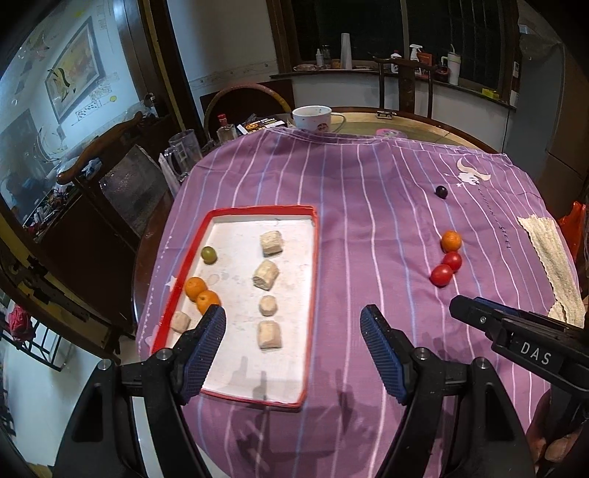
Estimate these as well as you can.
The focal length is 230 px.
1. Does the surface at <414, 299> appear deeper in the image than the surface at <329, 175>? Answer in JSON.
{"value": false}
2. depth from camera for the surface at <160, 208>
(in m) Answer in JSON.
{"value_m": 0.556}
3. Give the depth of the surface at <255, 177> relative to the camera. (in m) Answer in JSON.
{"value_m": 0.464}
4. Give the depth of the surface at <182, 292> relative to the camera. (in m) Answer in JSON.
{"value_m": 0.318}
5. Which is further into the scene, the surface at <251, 166> or the surface at <187, 109>? Answer in JSON.
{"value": "surface at <187, 109>"}
